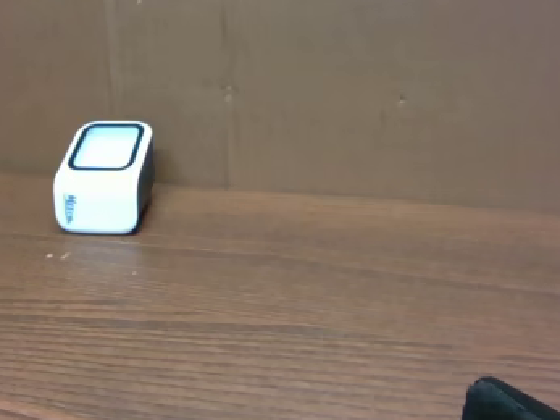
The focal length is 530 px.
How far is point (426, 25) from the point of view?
0.55 meters

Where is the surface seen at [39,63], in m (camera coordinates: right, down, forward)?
(-0.305, -0.186, 0.631)

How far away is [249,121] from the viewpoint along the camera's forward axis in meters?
0.62

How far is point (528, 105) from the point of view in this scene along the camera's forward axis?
56.3cm

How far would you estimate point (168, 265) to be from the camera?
0.48 metres

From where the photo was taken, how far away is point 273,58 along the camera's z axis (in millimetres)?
582

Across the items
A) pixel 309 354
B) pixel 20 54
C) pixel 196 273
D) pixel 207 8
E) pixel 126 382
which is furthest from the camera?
pixel 20 54

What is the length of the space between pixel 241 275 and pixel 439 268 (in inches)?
7.08

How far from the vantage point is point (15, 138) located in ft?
2.23

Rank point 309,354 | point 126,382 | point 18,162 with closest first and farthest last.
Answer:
1. point 126,382
2. point 309,354
3. point 18,162

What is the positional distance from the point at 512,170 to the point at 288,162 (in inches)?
9.51

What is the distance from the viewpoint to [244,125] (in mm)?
620

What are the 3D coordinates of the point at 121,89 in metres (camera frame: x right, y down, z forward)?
(-0.196, -0.148, 0.627)

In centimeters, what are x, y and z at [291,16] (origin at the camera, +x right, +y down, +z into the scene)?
(1.0, -20.5, 56.2)

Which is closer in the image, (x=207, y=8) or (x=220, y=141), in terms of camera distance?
(x=207, y=8)

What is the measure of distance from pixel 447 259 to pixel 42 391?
14.47 inches

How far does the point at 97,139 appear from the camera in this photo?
0.56m

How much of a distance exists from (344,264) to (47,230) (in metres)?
0.31

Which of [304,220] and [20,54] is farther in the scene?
[20,54]

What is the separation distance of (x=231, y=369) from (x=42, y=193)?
396mm

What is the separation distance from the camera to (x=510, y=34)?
1.766 ft

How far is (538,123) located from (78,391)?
1.655 ft

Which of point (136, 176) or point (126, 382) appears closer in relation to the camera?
point (126, 382)
